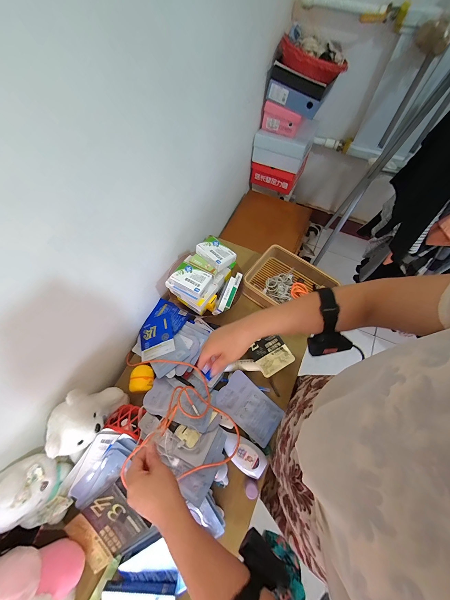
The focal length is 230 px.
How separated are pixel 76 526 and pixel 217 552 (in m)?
0.44

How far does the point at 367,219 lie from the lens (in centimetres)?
149.5

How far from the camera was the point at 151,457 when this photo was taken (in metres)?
0.41

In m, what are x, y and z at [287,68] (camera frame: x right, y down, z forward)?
(0.236, -0.879, 0.891)

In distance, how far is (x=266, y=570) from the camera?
30.6 cm

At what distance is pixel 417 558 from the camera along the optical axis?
0.525 feet

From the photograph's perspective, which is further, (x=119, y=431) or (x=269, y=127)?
(x=269, y=127)

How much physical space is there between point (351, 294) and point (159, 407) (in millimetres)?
541

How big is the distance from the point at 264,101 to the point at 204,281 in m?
0.91

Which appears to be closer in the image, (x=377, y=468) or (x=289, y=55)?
(x=377, y=468)

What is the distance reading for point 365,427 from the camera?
24.4 centimetres

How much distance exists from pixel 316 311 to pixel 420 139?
1.22 metres

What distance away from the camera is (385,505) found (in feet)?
0.62

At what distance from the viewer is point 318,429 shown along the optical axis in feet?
1.02

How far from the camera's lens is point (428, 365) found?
8.69 inches

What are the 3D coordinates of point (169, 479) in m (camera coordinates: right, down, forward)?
(-0.090, 0.289, 0.377)

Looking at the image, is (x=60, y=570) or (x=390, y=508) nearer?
(x=390, y=508)

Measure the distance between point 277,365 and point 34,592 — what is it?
2.223ft

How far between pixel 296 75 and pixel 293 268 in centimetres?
73.7

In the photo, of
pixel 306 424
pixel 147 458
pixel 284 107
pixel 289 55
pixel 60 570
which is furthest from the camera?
pixel 284 107

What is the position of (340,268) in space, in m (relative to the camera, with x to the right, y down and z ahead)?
(0.752, -0.204, 1.524)

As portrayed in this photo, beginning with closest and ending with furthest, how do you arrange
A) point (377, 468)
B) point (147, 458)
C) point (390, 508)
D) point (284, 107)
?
point (390, 508)
point (377, 468)
point (147, 458)
point (284, 107)

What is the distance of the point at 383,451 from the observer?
21.6 centimetres
